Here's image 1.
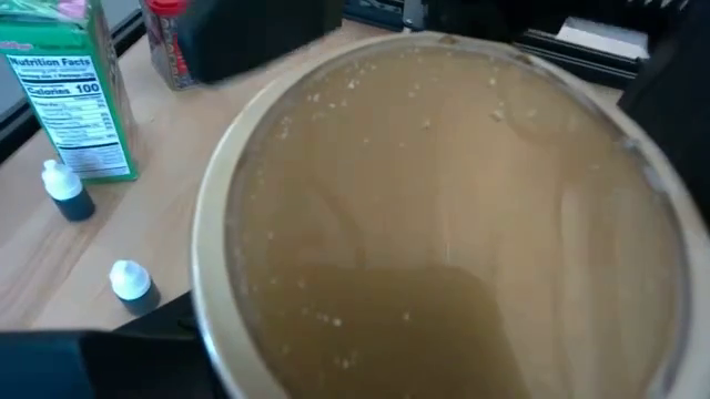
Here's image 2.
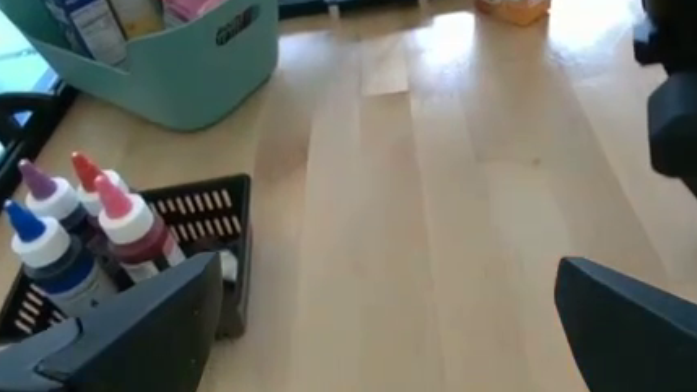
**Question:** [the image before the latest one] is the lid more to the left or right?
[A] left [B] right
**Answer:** [A]

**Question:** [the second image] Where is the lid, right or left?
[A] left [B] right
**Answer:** [A]

